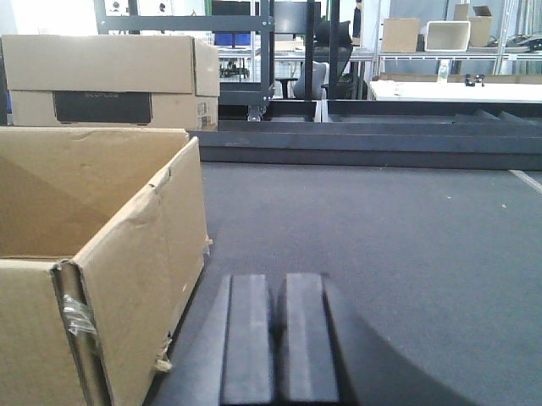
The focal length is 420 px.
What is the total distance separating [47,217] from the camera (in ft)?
1.96

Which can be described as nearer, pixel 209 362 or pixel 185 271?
pixel 209 362

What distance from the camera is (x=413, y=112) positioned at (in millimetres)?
1815

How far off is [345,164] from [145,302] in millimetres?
720

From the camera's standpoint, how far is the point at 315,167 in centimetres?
99.4

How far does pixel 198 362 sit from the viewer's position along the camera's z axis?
78mm

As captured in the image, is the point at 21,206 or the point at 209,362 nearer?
the point at 209,362

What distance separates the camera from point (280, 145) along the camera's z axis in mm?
1003

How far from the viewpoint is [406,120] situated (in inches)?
69.64

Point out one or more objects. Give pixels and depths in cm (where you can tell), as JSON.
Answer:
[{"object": "carton", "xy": [102, 254], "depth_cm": 28.7}, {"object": "dark metal rack", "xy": [186, 21]}]

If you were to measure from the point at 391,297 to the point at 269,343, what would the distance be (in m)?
0.50

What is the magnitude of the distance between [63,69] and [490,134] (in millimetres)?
1082

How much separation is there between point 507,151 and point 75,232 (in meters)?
0.90

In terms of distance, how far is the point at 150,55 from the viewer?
987 mm

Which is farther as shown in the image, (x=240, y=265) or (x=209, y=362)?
(x=240, y=265)

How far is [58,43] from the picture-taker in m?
1.00

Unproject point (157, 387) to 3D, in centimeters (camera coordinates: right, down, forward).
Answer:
(-10.6, 18.7, 39.9)

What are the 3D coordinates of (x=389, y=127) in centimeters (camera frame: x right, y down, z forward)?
(33.7, -17.4, 119.5)
